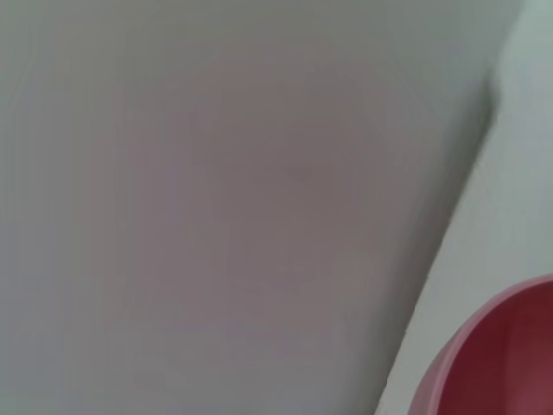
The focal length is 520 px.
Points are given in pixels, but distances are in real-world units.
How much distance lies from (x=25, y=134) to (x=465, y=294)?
34.2 cm

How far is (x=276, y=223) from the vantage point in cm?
41.2

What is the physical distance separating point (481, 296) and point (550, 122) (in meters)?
0.15

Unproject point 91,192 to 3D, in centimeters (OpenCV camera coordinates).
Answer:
(-11.6, -1.1, 34.1)

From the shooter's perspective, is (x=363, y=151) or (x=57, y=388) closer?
(x=57, y=388)

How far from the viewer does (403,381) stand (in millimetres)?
447

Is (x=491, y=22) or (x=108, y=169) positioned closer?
(x=108, y=169)

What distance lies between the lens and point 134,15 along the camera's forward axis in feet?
1.14

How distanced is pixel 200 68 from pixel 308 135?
10.1 cm

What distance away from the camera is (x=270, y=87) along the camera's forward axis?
392 millimetres

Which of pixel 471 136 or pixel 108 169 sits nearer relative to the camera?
pixel 108 169

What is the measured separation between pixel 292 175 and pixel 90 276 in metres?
0.17

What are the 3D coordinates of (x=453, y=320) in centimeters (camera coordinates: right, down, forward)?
(14.7, 8.9, 42.9)

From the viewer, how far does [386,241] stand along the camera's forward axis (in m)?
0.47

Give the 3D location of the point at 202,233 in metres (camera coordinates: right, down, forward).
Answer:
(-0.049, 0.018, 0.381)

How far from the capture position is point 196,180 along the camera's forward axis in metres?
0.37

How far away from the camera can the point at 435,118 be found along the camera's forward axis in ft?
1.58

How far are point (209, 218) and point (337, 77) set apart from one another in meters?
0.15

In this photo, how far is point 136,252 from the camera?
14.17 inches

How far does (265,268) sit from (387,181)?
138mm

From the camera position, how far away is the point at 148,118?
352 mm
